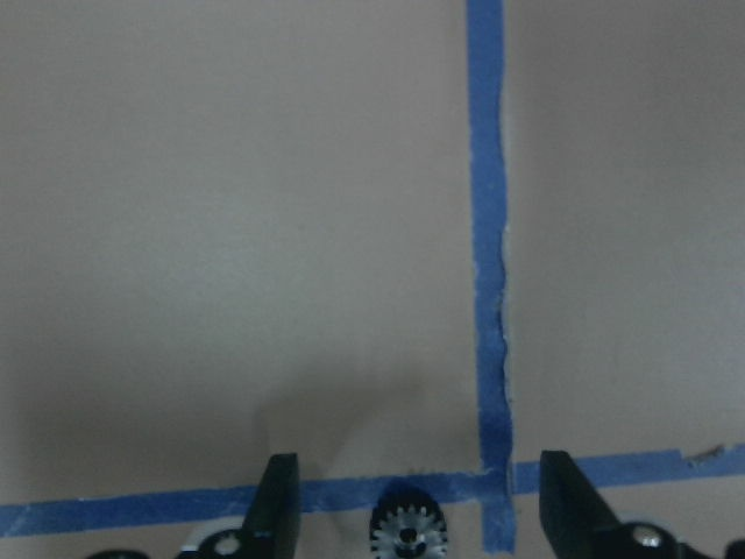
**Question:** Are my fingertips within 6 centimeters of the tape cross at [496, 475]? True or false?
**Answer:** True.

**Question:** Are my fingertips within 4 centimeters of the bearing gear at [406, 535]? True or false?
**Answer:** True.

